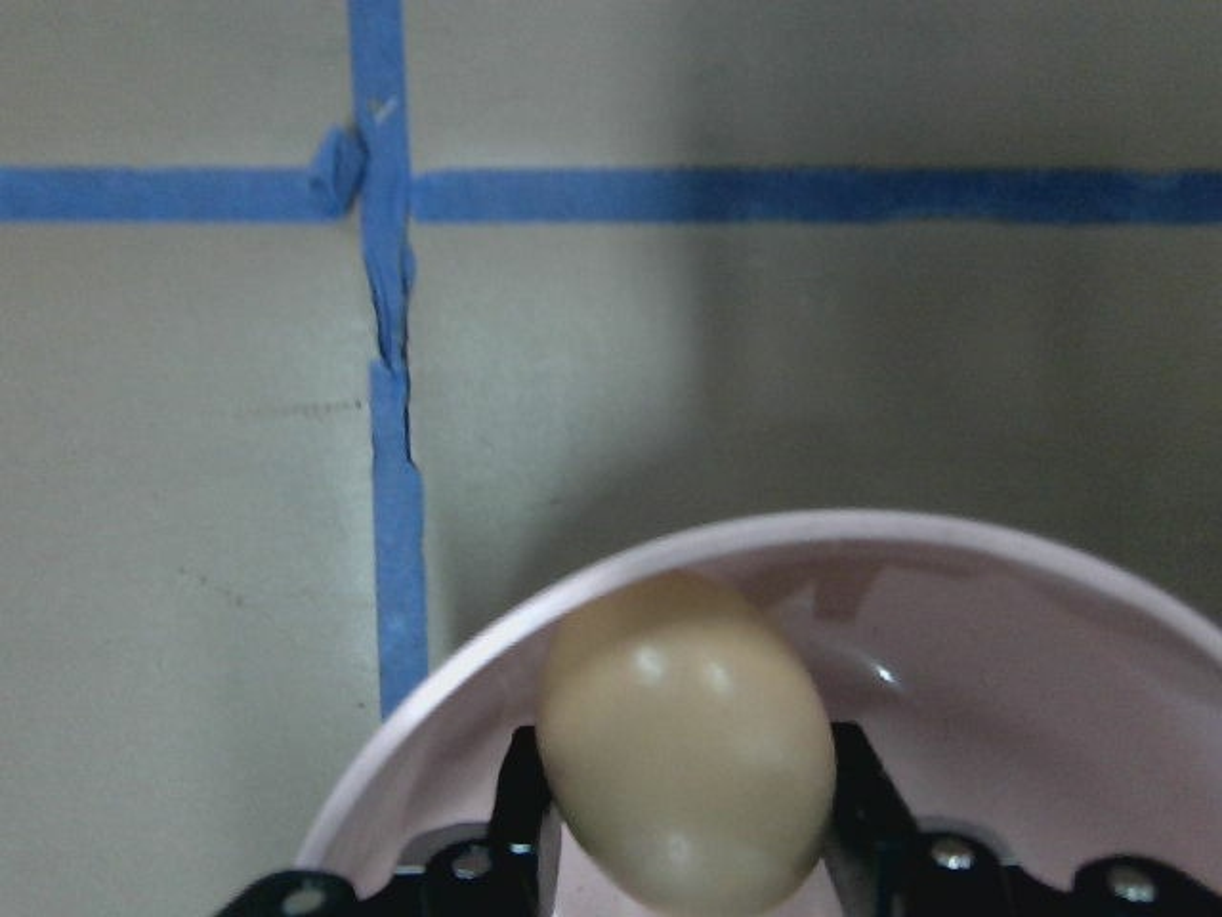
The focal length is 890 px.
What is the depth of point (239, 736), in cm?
18.1
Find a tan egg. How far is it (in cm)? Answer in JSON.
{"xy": [684, 734], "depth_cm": 11.9}
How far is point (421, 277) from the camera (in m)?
0.17
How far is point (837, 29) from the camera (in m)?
0.16
